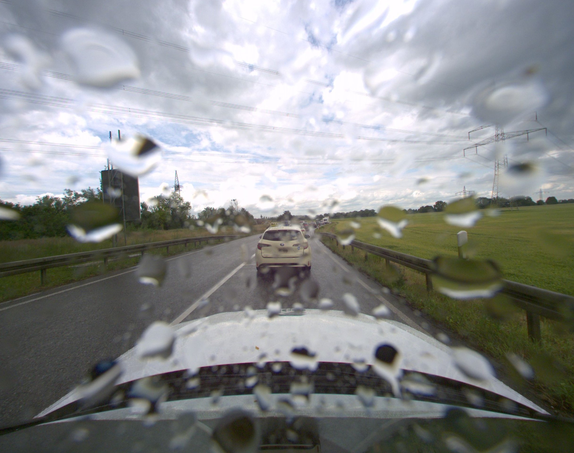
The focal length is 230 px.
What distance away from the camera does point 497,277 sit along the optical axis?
8.01m

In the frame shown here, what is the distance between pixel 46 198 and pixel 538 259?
74311 millimetres

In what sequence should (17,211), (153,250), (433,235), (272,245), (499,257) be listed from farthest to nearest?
(17,211) → (433,235) → (499,257) → (153,250) → (272,245)

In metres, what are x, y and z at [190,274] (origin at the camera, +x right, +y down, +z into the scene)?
(-3.03, 1.48, 7.14)

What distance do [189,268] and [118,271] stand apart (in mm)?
2341

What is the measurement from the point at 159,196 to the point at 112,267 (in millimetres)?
72266

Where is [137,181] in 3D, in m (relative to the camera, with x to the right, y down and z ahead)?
(-7.10, -2.11, 10.68)

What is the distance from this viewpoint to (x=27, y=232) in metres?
29.2

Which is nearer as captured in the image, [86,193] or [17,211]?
[17,211]

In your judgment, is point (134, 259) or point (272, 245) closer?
point (272, 245)

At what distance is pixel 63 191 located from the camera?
45370 mm

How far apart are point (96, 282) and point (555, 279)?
48.6ft

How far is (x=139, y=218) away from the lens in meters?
10.7

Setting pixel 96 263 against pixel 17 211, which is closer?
pixel 96 263

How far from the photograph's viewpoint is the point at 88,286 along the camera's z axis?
18.8ft

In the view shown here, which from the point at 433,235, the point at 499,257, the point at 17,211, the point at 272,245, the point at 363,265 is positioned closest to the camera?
the point at 272,245

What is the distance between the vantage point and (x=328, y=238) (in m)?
18.7

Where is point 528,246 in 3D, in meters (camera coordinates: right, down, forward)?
(16.70, 1.36, 16.20)

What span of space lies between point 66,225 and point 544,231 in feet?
195

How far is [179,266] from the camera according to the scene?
838 cm

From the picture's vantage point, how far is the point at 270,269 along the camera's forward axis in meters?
7.07

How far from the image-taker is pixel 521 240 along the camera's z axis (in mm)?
19395

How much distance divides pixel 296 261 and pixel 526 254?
15.4 meters
